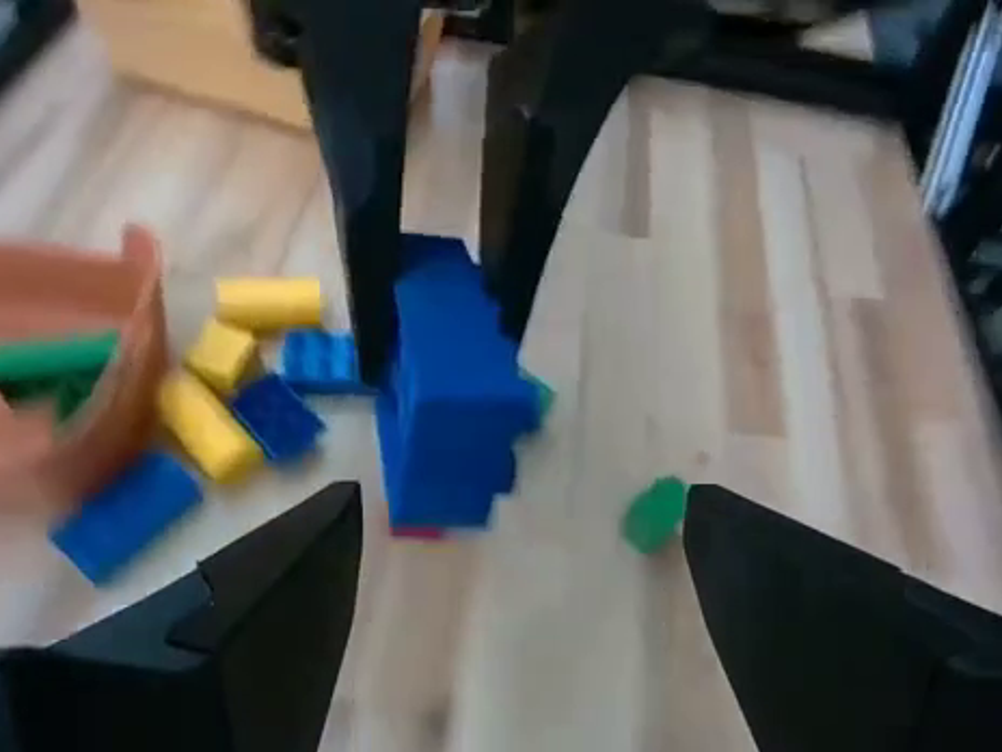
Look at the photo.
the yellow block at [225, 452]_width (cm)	3
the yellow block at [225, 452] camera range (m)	0.35
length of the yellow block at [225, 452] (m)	0.07
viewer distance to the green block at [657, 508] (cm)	36
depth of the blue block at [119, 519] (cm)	33
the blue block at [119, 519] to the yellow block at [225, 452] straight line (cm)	6
